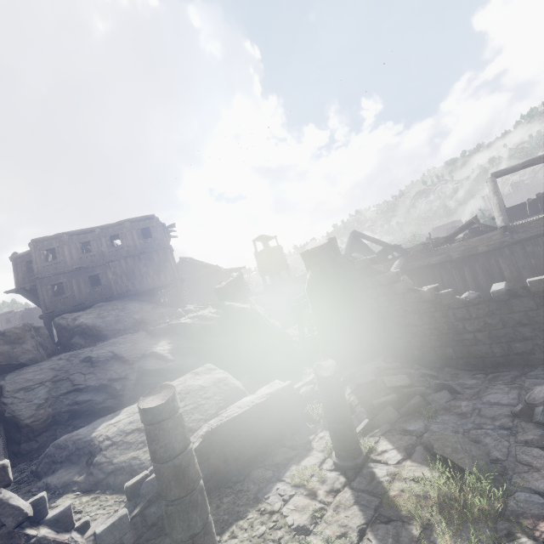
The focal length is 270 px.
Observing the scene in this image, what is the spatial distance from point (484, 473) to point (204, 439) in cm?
561

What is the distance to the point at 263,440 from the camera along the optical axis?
7.59m

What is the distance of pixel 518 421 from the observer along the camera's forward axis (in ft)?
19.0

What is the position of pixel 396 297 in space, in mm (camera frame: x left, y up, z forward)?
(-4575, -921, 9992)

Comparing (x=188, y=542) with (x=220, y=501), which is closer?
(x=188, y=542)

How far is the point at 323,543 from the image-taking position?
4.48 meters

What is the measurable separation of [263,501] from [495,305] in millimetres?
8144

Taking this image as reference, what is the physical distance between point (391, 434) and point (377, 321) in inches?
181

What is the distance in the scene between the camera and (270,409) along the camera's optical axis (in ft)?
26.4

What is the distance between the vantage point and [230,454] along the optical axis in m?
6.88

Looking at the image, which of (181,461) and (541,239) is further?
(541,239)

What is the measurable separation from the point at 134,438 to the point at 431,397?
28.7ft

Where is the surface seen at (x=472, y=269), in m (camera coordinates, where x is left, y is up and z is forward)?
(-9.85, 0.15, 13.38)

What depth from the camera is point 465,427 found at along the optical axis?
6129mm

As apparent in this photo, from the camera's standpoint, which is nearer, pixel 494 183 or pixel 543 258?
pixel 543 258

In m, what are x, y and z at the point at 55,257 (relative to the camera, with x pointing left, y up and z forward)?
(18.83, 1.22, 23.67)

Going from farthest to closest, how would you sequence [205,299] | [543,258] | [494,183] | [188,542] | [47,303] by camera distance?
[205,299]
[47,303]
[494,183]
[543,258]
[188,542]

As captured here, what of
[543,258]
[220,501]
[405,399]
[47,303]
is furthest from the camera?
[47,303]

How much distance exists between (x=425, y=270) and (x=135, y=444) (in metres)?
15.0

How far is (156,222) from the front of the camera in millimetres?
22672

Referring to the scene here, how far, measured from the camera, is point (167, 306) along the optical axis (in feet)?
71.7

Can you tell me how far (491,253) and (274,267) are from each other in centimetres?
3220

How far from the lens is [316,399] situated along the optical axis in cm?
927
